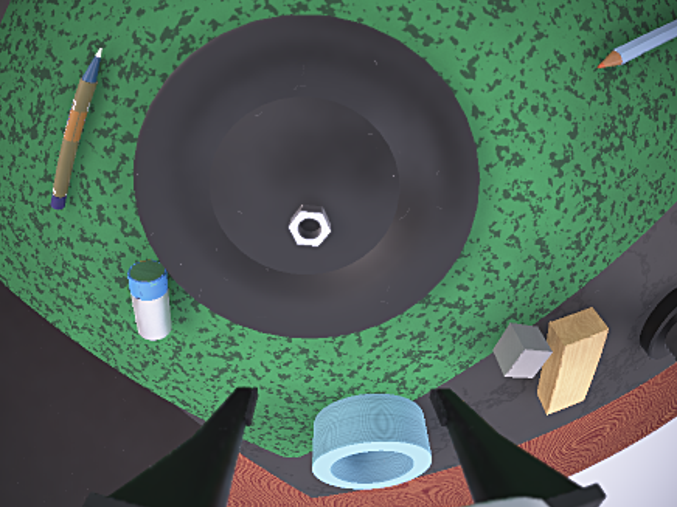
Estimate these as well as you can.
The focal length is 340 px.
In the depth comparison of the pen at (73, 132) and the cube at (522, 351), the closer one is the pen.
The battery at (151, 298) and the pen at (73, 132) are 11.4 centimetres apart.
Point (22, 383) lies at roughly 31.8 centimetres from the camera.
The nut at (309, 234) lies at roughly 18.8 centimetres from the camera.
